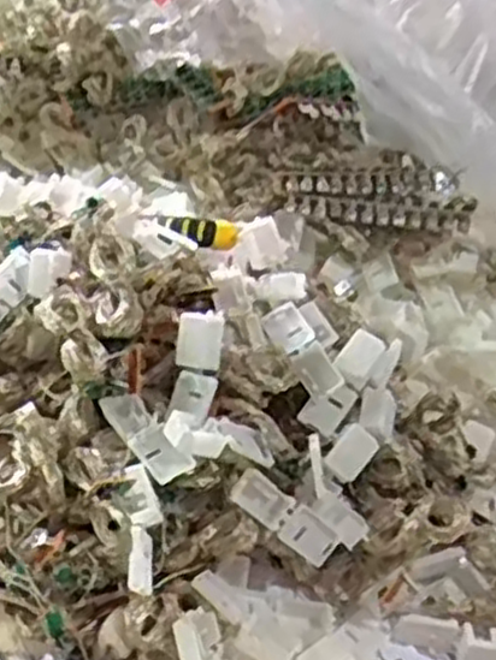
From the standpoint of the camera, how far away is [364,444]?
1.433 ft

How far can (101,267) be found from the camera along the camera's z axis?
436 millimetres

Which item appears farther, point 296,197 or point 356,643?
point 296,197

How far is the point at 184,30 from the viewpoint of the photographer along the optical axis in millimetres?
685

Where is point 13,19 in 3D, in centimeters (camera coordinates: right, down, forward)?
(-18.7, -24.3, 73.2)

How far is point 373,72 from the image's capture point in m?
0.59

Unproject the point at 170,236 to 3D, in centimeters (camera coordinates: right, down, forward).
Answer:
(-4.2, -4.9, 49.0)

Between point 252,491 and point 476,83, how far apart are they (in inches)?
19.17

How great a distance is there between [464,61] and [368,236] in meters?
0.24

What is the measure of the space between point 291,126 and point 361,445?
30.2 centimetres

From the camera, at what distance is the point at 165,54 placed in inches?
27.85

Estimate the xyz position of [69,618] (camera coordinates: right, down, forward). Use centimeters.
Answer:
(-7.9, 12.8, 38.5)

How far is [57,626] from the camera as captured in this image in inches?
14.45

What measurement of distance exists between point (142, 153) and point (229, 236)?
0.674ft

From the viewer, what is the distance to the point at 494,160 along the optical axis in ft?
2.12

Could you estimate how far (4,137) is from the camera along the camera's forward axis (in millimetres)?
691

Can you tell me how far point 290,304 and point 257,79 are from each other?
0.917 ft

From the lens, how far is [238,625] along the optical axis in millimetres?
396

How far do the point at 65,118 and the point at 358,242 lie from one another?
0.793ft
